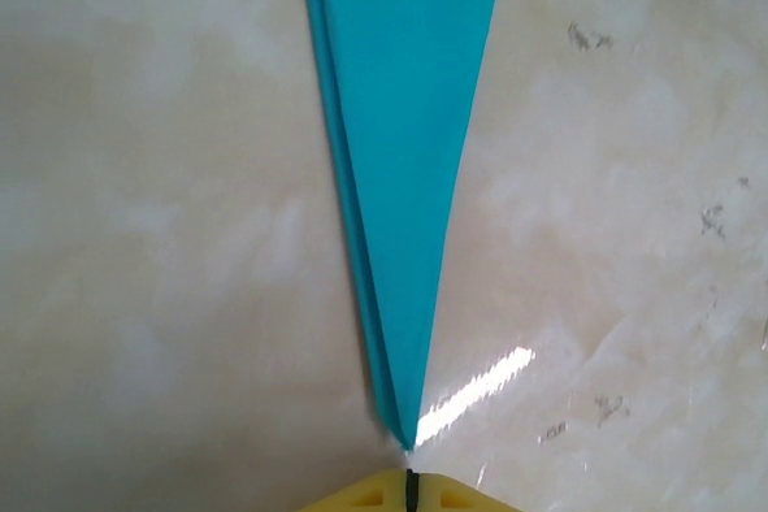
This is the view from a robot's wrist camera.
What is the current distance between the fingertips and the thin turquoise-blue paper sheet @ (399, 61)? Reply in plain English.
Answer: 8.0cm from the fingertips.
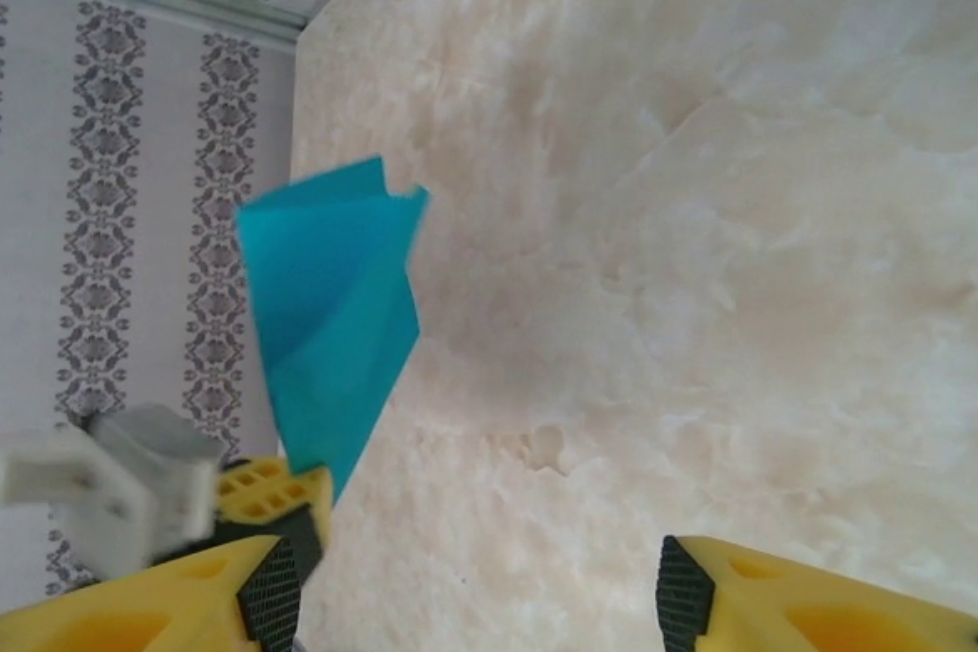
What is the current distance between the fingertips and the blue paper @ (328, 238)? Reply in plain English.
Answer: 20.1cm from the fingertips.
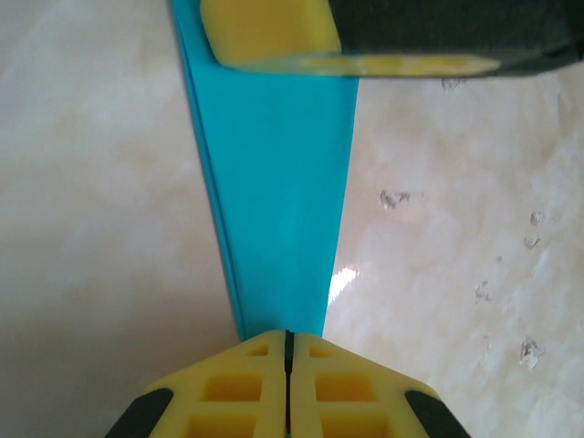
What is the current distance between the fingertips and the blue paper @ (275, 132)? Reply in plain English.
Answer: 5.9cm from the fingertips.
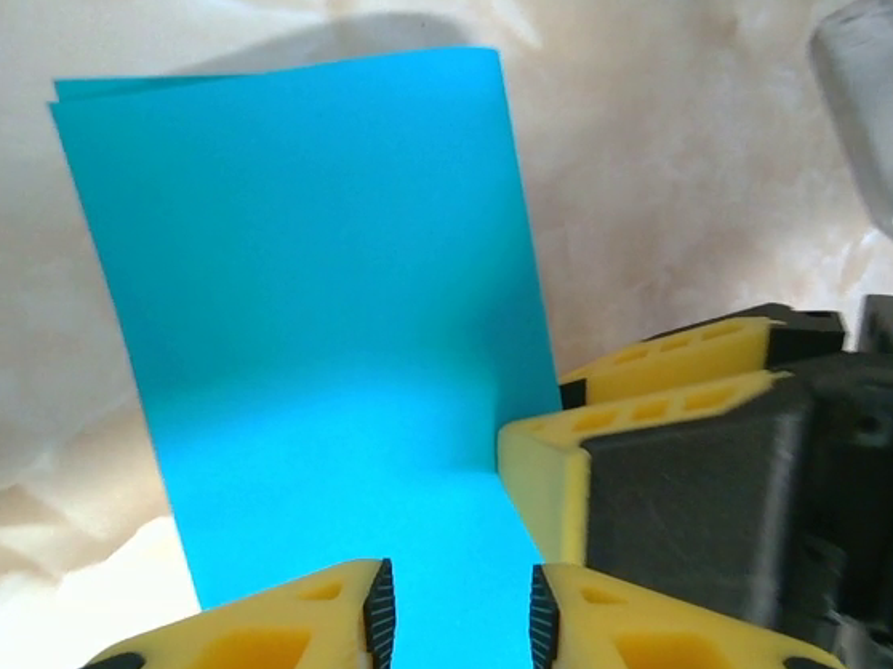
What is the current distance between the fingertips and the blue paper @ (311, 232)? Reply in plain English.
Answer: 8.1cm from the fingertips.
